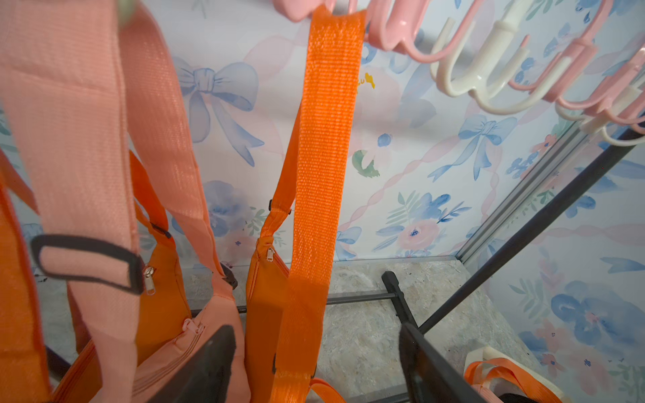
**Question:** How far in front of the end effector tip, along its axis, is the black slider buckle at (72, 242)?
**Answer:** 2.3 cm in the pointing direction.

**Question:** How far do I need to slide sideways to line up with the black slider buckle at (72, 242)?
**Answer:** Should be 11.3 cm left.

